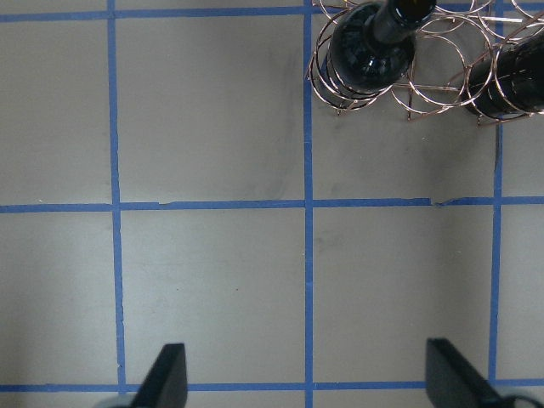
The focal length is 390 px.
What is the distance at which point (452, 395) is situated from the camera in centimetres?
12.3

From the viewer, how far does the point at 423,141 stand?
490 mm

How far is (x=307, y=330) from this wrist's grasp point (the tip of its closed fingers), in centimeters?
36.4

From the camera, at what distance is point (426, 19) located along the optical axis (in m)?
0.239

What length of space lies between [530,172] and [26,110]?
0.638 metres

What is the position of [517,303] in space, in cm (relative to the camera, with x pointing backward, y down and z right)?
(-50.2, 13.0, 30.8)

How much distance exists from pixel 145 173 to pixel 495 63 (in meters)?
0.406

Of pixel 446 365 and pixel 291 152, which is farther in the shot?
pixel 291 152

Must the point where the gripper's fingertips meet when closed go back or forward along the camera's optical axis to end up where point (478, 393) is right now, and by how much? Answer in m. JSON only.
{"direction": "back", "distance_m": 0.050}

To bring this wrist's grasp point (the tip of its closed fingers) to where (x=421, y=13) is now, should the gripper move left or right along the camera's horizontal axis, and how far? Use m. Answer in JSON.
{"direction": "right", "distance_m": 0.076}

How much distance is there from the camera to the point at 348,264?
501mm

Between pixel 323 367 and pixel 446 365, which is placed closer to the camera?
pixel 446 365

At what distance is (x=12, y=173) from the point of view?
497 mm

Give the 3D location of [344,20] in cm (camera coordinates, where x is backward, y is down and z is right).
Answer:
(-32.4, -14.9, 5.6)

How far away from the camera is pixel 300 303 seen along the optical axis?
1.656 feet

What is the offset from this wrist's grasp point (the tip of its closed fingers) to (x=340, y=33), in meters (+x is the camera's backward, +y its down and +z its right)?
(-0.165, -0.199, 0.042)

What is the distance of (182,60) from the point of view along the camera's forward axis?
0.486 meters

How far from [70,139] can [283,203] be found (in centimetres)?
28.0

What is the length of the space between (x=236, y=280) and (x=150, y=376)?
0.387 meters

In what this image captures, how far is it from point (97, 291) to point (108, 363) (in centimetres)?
9.7

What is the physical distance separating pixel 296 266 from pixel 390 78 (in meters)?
0.264

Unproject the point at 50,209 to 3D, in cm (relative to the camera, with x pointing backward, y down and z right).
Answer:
(-49.9, 1.0, -28.8)

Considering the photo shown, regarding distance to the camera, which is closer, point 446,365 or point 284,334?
point 446,365

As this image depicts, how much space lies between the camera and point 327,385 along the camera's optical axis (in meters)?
0.511

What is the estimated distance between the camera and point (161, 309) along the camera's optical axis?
507 millimetres
